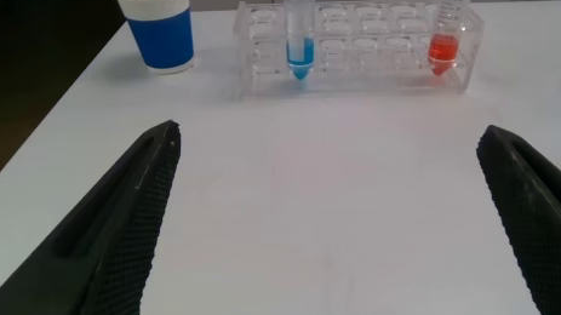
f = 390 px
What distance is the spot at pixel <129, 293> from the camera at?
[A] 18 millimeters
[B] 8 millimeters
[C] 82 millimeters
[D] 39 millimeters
C
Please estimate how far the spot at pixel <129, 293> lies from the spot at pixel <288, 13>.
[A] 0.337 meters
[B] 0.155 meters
A
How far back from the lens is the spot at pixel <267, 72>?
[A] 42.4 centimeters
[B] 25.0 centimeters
A
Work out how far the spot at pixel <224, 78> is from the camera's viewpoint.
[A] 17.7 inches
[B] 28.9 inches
A
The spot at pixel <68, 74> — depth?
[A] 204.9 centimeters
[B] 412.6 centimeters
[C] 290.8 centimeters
A
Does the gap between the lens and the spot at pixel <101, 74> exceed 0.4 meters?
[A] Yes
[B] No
A
